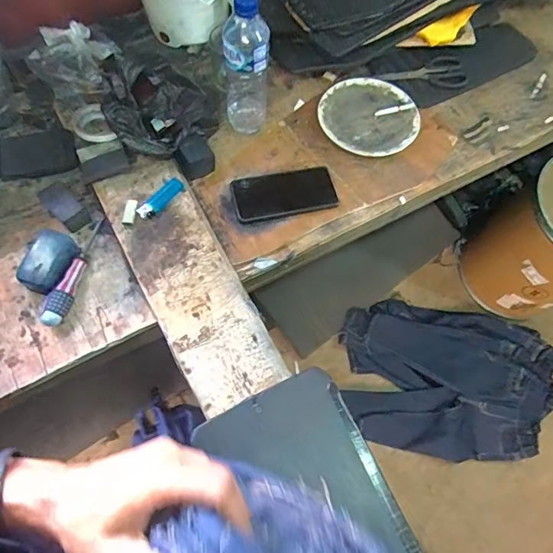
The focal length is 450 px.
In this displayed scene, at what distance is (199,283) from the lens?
641mm

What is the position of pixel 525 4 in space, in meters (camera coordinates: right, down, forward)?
(0.514, -0.563, 0.931)

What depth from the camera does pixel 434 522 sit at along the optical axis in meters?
1.310

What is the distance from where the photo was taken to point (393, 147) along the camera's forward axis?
770mm

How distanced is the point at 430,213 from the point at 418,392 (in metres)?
0.553

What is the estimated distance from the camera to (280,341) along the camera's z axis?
1463mm

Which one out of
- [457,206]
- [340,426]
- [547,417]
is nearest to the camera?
[340,426]

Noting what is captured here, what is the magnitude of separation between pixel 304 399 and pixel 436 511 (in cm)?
100.7

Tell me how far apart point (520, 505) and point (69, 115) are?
4.812 feet

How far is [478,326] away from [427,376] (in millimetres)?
262

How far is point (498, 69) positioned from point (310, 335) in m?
0.907

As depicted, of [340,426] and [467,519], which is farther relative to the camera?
[467,519]

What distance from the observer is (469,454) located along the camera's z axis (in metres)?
1.351

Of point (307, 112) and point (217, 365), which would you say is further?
point (307, 112)

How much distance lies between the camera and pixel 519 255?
4.820 feet

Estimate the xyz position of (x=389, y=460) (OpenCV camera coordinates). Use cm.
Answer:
(34.6, 56.6, 138.2)

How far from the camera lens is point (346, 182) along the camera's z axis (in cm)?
74.0

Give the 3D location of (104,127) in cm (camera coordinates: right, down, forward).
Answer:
(-27.4, -23.7, 71.5)

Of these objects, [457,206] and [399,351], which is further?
[457,206]

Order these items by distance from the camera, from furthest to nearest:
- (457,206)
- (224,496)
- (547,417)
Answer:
1. (457,206)
2. (547,417)
3. (224,496)

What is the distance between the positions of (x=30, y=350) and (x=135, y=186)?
0.280 metres

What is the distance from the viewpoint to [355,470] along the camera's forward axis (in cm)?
54.6

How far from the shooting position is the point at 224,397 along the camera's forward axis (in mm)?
584
